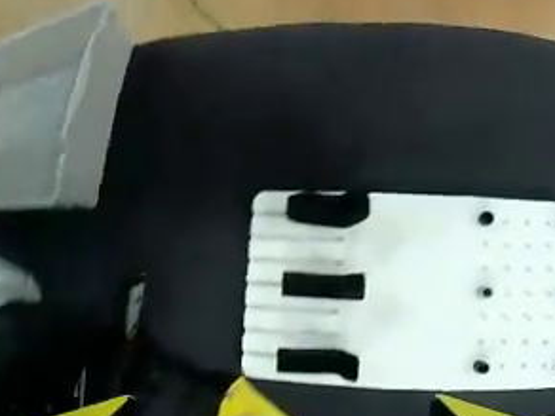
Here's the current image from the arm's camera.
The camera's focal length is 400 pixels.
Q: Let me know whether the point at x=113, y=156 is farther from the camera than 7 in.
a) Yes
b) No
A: a)
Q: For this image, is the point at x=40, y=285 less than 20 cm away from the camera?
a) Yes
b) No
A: b)
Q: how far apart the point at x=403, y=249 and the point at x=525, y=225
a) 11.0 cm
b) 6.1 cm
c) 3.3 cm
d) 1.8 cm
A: a)
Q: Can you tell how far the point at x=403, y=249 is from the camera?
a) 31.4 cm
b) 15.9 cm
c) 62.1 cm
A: a)
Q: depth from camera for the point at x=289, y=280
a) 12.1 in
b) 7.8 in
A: a)
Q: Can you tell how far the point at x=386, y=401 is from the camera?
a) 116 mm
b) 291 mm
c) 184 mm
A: b)
